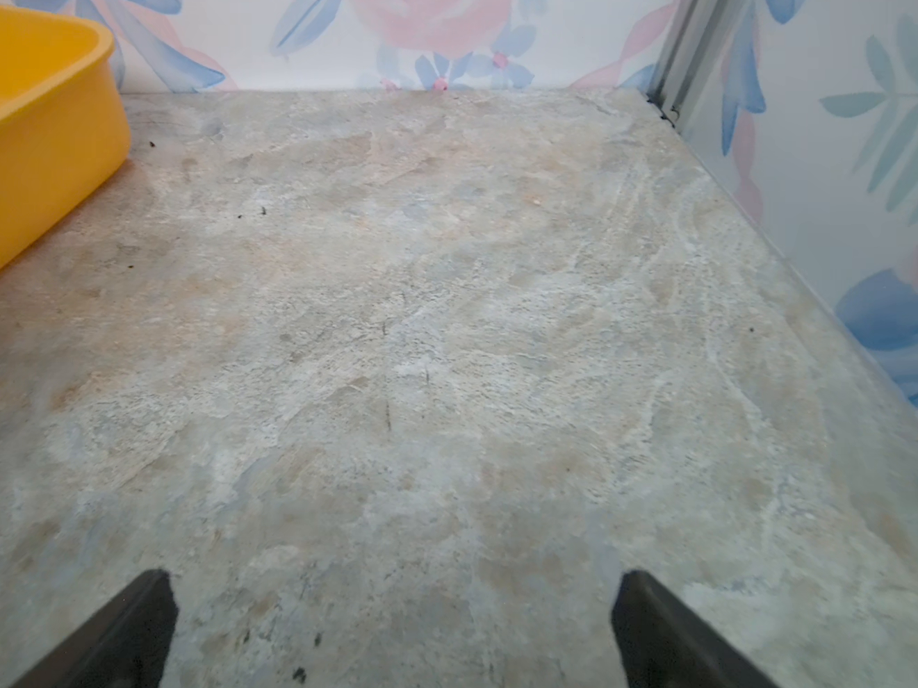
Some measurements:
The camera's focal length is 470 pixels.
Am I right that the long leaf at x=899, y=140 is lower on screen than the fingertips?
no
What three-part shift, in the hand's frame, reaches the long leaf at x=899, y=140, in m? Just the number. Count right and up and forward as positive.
(0.275, 0.060, 0.215)
